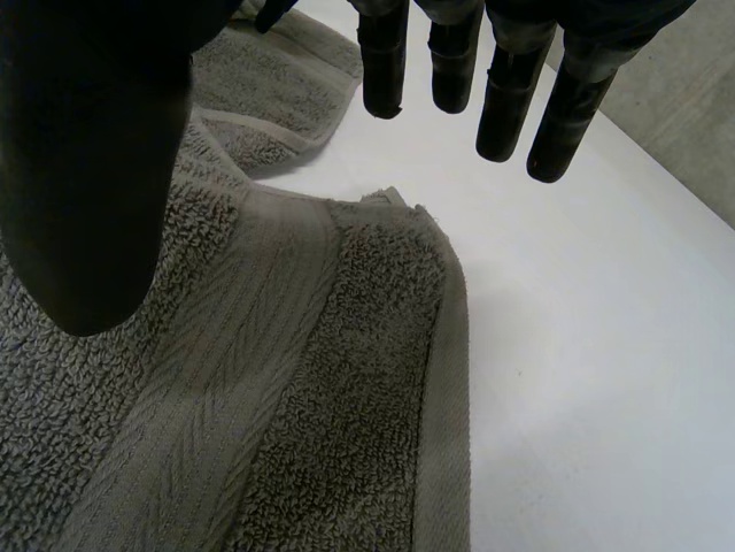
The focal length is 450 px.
Operator: Distance of point (718,116) from the lens? [inches]
Robot: about 22.2 inches
Operator: I want to know how far point (582,155) is from the camera. [inches]
Robot: about 21.2 inches
Operator: Could you estimate how far point (708,18) is from the camera? [inches]
Robot: about 22.0 inches
Operator: Please verify whether the lens is less than 40 inches from point (683,29).
Robot: yes
